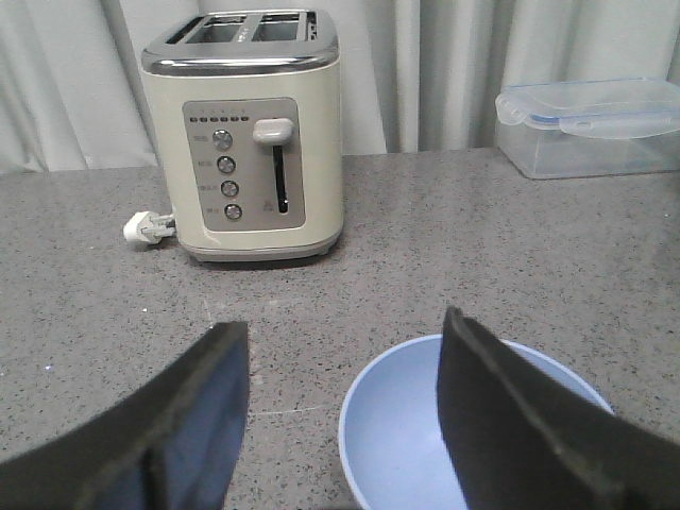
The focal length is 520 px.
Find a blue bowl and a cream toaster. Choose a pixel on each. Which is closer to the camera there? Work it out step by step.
Blue bowl: pixel (397, 468), depth ≈ 28.5 cm
Cream toaster: pixel (241, 85), depth ≈ 37.0 cm
Comparison: 28.5 < 37.0
Closer to the camera: blue bowl
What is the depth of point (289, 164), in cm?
40.4
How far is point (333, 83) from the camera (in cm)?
39.4
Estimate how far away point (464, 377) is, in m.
0.10
